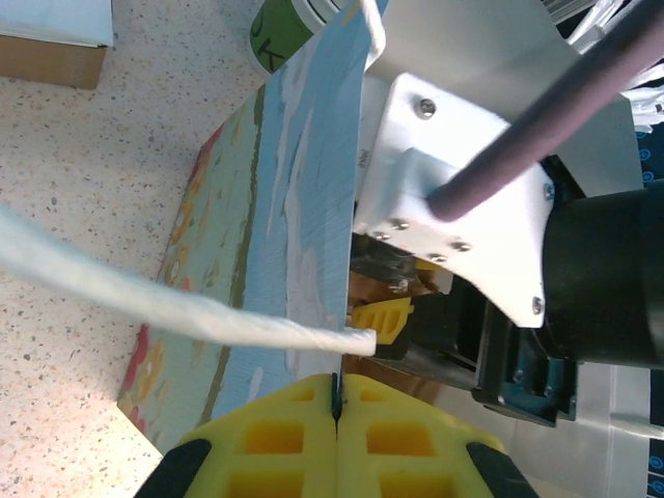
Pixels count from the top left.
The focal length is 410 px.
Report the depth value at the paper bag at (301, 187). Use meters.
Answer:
0.120 m
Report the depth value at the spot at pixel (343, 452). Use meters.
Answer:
0.060 m
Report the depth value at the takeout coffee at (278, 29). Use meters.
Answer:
0.330 m
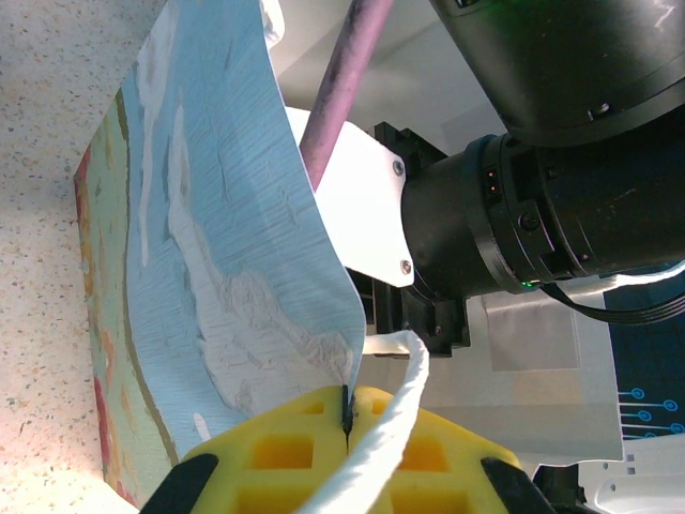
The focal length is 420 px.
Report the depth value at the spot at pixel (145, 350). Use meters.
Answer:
0.188 m
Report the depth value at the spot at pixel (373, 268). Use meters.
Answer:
0.140 m
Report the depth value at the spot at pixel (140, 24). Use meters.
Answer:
0.352 m
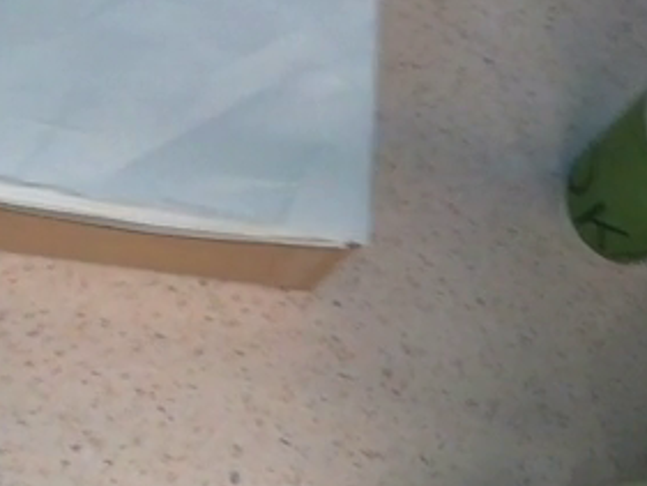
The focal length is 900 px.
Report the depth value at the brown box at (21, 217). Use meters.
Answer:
0.337 m
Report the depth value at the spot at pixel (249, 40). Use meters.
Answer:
0.375 m
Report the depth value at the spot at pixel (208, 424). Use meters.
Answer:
0.377 m
